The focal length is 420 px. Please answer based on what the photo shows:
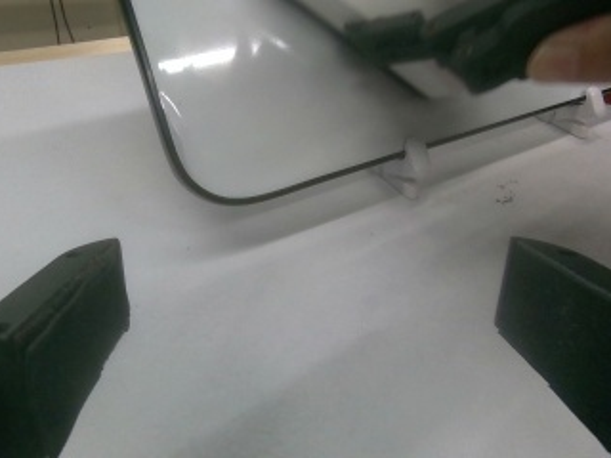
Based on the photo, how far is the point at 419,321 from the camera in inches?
7.51

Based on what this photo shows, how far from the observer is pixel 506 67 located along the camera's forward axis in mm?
160

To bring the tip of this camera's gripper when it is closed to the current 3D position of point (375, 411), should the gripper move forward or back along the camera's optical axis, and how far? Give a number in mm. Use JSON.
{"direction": "forward", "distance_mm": 46}

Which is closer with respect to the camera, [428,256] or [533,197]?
[428,256]

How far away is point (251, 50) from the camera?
0.635 feet

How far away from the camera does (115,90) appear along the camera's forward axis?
30.2cm

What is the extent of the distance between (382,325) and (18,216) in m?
0.192

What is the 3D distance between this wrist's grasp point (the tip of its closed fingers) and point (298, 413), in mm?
74

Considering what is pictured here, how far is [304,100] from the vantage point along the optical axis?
206mm

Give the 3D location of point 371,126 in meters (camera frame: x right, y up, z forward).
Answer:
(0.035, 0.055, 0.225)

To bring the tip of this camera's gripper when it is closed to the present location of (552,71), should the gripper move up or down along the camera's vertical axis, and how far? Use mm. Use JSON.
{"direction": "up", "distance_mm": 62}

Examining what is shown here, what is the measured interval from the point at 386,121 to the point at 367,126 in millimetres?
13

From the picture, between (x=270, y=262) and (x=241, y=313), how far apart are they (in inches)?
1.29

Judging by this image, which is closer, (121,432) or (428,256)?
(121,432)

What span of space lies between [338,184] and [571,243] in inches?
5.17

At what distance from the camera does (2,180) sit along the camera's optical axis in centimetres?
22.3

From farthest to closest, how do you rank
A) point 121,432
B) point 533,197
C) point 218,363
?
point 533,197 → point 218,363 → point 121,432

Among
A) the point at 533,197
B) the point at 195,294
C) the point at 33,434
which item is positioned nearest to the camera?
the point at 33,434

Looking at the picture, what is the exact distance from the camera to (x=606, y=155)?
309 mm

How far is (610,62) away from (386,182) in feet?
0.427

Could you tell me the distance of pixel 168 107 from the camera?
176 millimetres

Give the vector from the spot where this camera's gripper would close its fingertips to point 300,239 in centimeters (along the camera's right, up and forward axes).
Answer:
(-0.3, 0.2, 10.4)

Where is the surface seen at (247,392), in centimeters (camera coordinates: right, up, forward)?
(-2.3, -6.3, 15.8)

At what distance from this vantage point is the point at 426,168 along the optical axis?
23.7 centimetres

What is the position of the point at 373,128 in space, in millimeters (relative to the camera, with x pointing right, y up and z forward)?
(36, 54, 226)

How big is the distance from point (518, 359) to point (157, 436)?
0.489 ft

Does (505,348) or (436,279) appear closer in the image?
(505,348)
